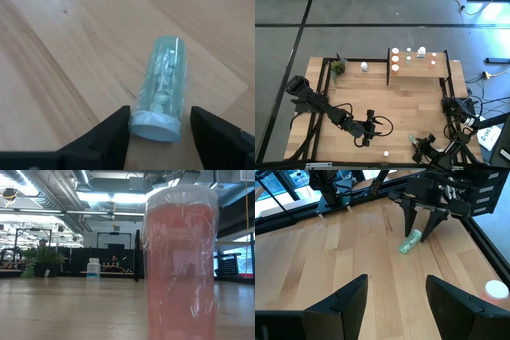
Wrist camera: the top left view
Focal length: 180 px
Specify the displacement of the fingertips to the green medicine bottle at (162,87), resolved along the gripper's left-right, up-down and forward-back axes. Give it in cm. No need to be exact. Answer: Left 0 cm, then up 2 cm, then back 0 cm
